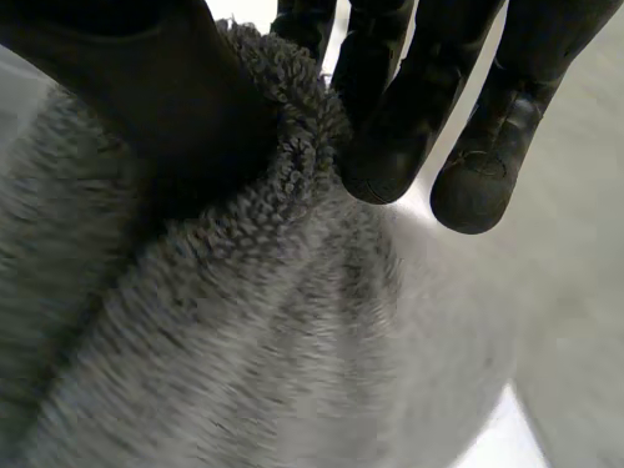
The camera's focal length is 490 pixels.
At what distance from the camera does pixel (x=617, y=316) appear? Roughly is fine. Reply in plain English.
The camera sees pixel (x=617, y=316) at a depth of 22 inches.
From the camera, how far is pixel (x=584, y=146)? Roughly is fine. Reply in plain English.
The distance between the camera and pixel (x=584, y=146) comes out to 25 inches.
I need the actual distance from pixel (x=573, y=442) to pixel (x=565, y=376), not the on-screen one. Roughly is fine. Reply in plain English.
Between pixel (x=573, y=442) and pixel (x=565, y=376), the distance is 3 inches.
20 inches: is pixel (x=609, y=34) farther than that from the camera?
yes
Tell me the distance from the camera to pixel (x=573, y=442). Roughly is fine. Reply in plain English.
The distance from the camera to pixel (x=573, y=442) is 23 inches.
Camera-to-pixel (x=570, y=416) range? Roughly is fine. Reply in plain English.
Seen from the camera, pixel (x=570, y=416) lies at a depth of 23 inches.
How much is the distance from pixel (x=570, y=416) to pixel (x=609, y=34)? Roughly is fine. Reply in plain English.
Taking depth into account, pixel (x=570, y=416) and pixel (x=609, y=34) are 19 inches apart.
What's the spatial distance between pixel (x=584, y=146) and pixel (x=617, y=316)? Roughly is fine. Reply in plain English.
Taking depth into account, pixel (x=584, y=146) and pixel (x=617, y=316) are 9 inches apart.
